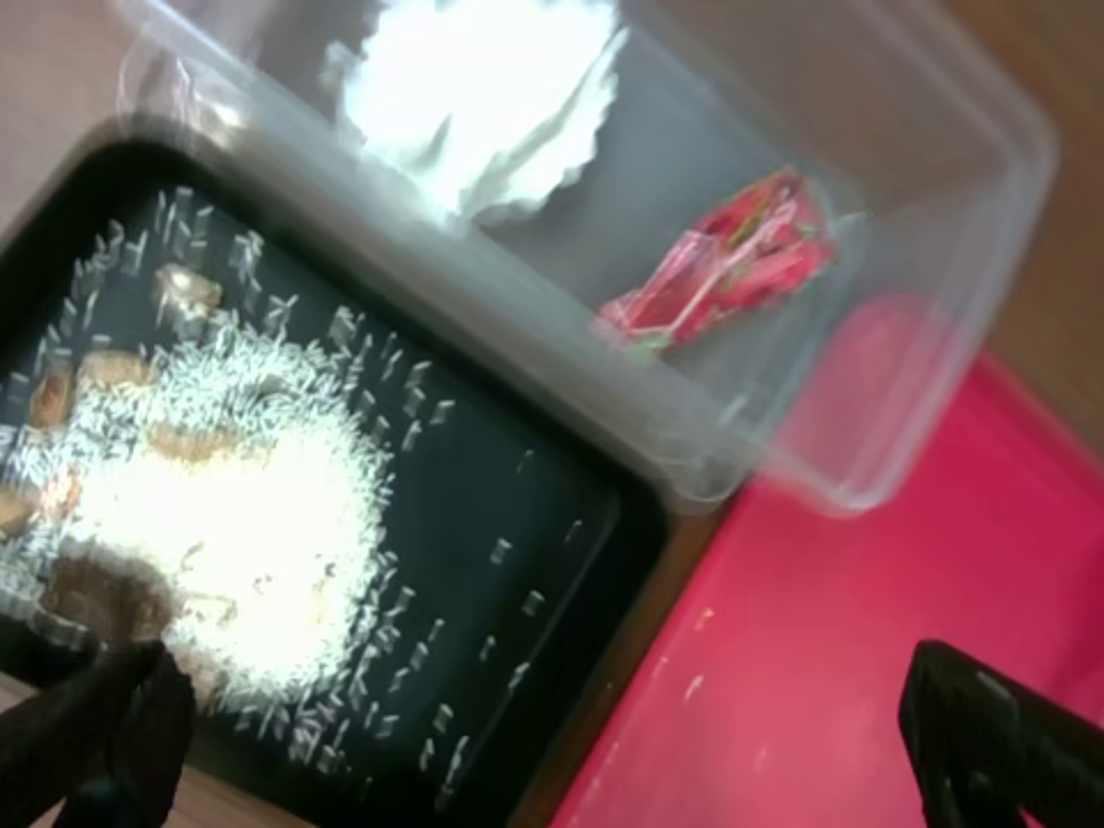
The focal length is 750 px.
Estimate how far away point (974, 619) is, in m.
0.422
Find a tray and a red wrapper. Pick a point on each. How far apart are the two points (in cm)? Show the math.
Tray: at (507, 474), depth ≈ 33.8 cm
Red wrapper: at (757, 249), depth ≈ 36.2 cm
Offset across the image ≈ 16.1 cm
Depth offset = 36.2 − 33.8 = 2.4 cm
Straight-line distance = √(offset across the image² + depth offset²) = √(16.1² + 2.4²) = 16.3 cm
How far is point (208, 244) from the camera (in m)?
0.299
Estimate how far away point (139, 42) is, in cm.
29.0
